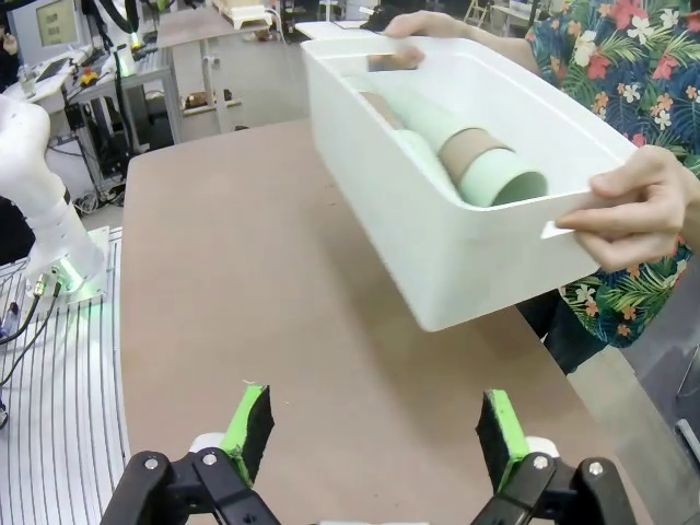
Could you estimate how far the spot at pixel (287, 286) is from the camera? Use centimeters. Looks like 60.6 cm.
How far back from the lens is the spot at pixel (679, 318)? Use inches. I'd say 65.8 in.
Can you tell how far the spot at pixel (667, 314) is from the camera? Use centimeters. Maybe 169.2 cm.
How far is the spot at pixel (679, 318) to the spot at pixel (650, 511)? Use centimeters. roughly 117.9 cm
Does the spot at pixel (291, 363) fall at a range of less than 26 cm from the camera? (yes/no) no
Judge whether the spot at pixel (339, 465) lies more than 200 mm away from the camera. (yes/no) yes
